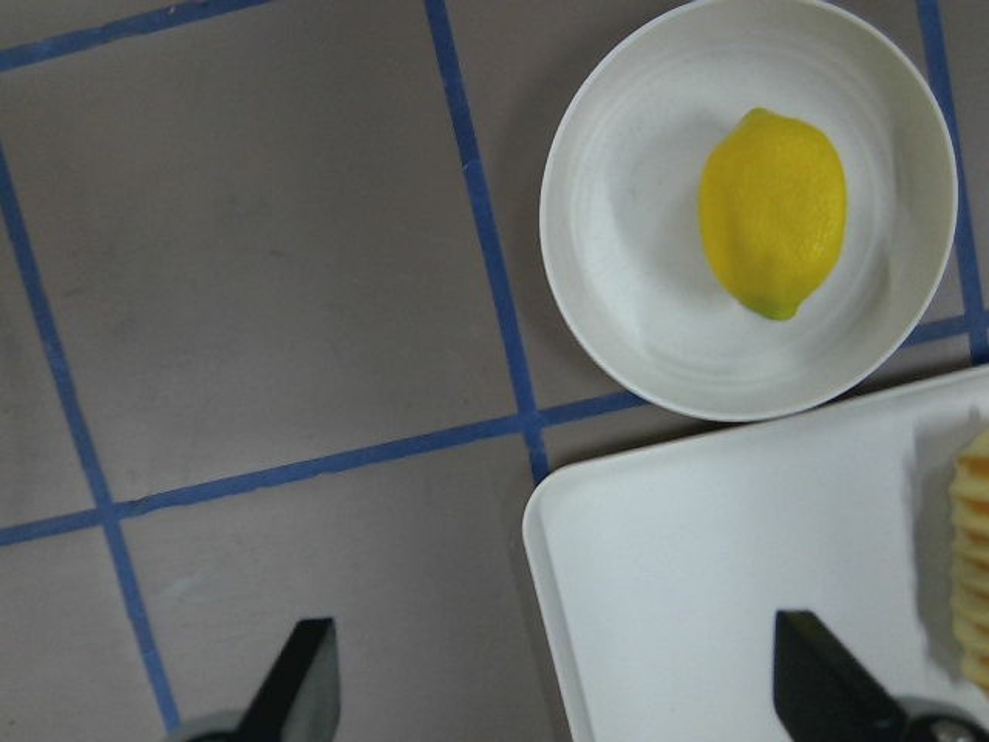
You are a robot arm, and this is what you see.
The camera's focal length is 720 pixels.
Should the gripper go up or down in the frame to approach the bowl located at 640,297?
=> up
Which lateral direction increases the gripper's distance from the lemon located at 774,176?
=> left
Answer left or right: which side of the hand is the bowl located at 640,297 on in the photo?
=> right
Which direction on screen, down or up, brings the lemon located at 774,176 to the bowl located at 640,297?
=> down
